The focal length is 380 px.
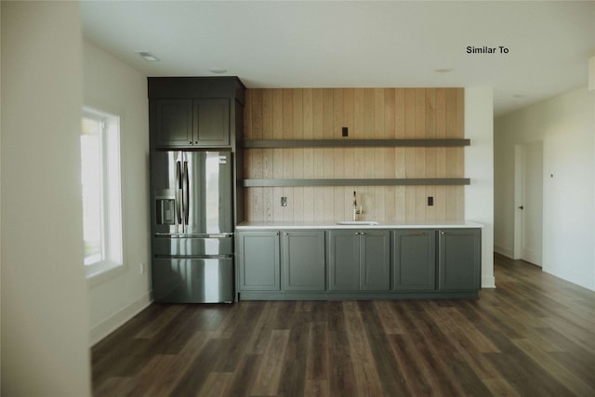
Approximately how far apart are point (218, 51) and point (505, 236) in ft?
19.7

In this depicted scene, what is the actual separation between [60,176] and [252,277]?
12.1 ft

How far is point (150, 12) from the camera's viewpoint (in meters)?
2.65

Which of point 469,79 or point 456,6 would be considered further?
point 469,79

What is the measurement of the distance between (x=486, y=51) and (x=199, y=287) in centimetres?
374

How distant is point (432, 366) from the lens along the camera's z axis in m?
2.70

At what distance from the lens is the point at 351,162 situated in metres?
4.87

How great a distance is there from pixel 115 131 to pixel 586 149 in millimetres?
5578

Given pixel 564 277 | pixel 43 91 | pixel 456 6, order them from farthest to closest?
pixel 564 277, pixel 456 6, pixel 43 91

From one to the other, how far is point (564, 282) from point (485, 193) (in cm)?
170

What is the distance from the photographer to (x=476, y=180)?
481cm

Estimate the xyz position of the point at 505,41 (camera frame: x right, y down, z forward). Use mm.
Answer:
(1754, -1326, 3227)

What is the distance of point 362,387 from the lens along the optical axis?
2422 mm

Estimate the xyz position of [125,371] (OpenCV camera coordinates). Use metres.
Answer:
(-1.21, 1.22, 2.69)

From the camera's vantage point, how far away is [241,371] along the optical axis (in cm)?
267

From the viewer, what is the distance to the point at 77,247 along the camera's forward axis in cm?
80

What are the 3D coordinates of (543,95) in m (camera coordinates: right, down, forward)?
(3.40, -1.43, 5.28)

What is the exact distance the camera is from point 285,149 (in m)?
4.86

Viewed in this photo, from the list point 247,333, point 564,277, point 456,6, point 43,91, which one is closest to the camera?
point 43,91

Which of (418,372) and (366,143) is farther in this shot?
(366,143)

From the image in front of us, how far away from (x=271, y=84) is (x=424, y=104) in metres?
1.94

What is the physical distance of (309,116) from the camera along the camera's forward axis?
191 inches

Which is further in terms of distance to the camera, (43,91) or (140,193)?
(140,193)
